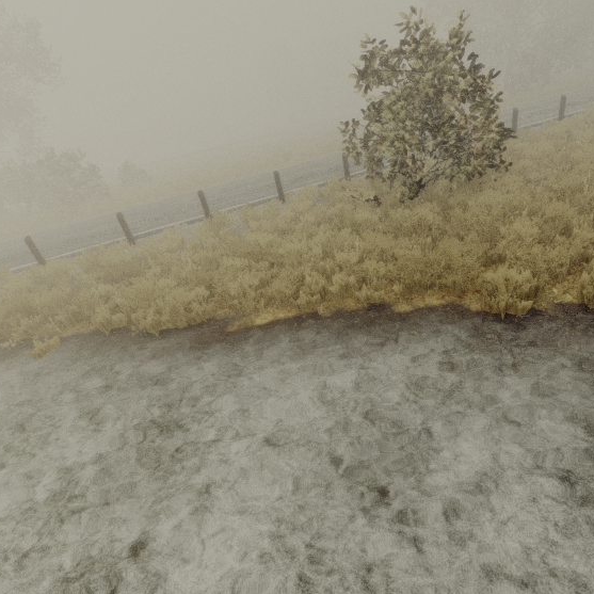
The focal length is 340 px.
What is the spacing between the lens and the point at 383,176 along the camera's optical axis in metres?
10.2

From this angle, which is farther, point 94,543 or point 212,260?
point 212,260

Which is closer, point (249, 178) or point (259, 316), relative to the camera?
point (259, 316)

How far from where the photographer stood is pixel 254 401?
4134mm

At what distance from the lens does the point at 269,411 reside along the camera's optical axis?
13.0ft

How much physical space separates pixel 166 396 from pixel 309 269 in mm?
3232

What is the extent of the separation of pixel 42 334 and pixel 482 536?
8.02m

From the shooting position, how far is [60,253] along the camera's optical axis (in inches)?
459

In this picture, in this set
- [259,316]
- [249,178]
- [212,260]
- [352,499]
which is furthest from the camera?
[249,178]

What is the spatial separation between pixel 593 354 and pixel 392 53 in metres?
6.71

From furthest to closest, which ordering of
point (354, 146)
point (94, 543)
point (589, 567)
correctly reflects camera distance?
point (354, 146) > point (94, 543) > point (589, 567)

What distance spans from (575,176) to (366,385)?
642 cm

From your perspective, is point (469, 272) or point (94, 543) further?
point (469, 272)

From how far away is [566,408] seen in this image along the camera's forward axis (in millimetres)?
3115

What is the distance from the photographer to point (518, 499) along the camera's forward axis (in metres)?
2.58

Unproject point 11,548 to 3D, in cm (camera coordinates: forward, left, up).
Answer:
(324, 267, -236)

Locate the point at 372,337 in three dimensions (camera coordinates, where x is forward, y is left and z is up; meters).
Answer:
(4.66, -1.05, -0.56)

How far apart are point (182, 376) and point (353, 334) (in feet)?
8.19

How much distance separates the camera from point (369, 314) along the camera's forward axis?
16.8 ft

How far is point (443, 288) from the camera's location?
521 centimetres

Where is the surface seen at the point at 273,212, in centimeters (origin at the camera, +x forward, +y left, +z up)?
(994, 66, 242)

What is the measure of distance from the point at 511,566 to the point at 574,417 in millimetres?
1532

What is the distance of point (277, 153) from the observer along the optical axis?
26.8 meters
